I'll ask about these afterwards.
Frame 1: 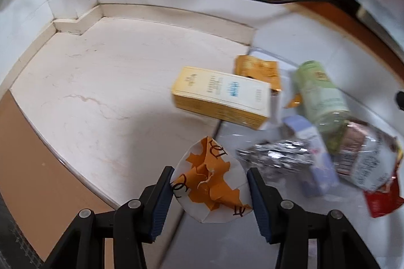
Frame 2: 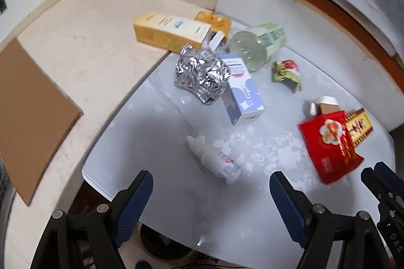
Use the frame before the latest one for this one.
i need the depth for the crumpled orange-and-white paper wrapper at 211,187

About 9.4 centimetres from the camera.

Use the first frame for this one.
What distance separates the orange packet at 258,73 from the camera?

Roughly 24.2 centimetres.

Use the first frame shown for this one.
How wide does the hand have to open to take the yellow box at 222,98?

Looks like 5.8 centimetres.

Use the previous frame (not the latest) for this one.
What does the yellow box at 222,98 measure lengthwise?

11.7 centimetres, roughly.

